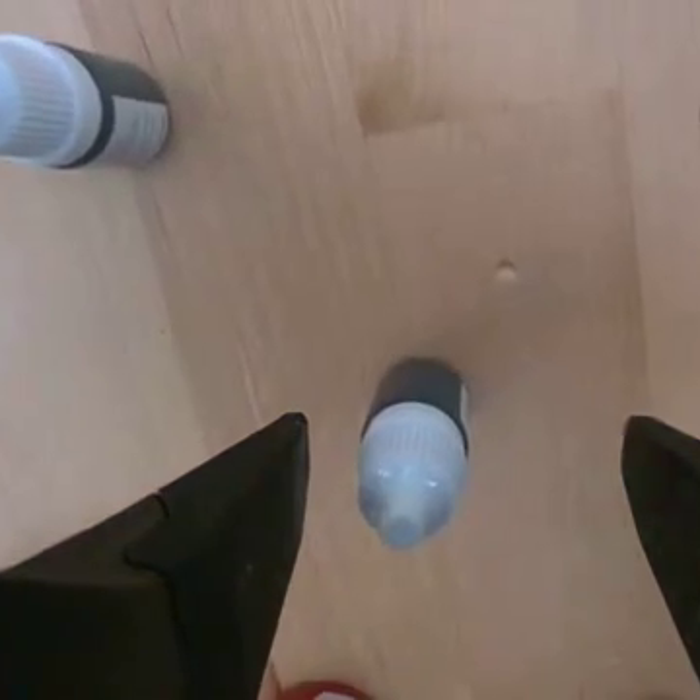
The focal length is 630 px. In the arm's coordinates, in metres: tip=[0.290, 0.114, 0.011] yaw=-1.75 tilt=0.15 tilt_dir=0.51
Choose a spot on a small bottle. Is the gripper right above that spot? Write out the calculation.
Small bottle: at (30, 100)
Going straight down, the gripper lands at: (478, 459)
Offset right in the image ≈ -0.059 m
Offset up in the image ≈ 0.056 m
Image right, in the arm's axes = (cos(yaw), sin(yaw)) = (cos(-1.75), sin(-1.75)) = (-0.178, -0.984)
Image up, in the arm's axes = (-sin(yaw), cos(yaw)) = (0.984, -0.178)
Move = offset right · image right + offset up · image up = -0.059 · (-0.178, -0.984) + 0.056 · (0.984, -0.178) = (0.066, 0.048) m
New position = tip + move = (0.290, 0.114) + (0.066, 0.048) = (0.356, 0.162) m
Distance to move = √(0.066² + 0.048²) = 0.082 m
Lined up (within 0.02 m)? 0.082 ≥ 0.02, so no
